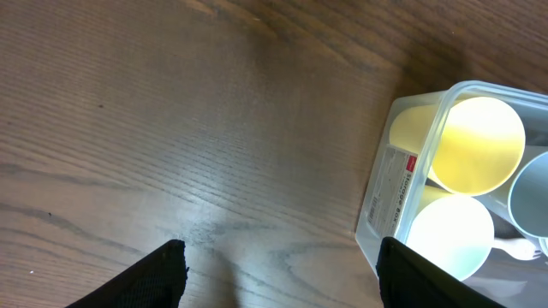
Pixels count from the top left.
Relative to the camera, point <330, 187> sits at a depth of 296 millimeters.
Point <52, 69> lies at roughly 247 millimeters from the camera.
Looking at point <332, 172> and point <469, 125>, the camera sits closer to point <469, 125>.
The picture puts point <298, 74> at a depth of 269 millimeters.
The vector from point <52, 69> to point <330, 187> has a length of 286 millimeters.
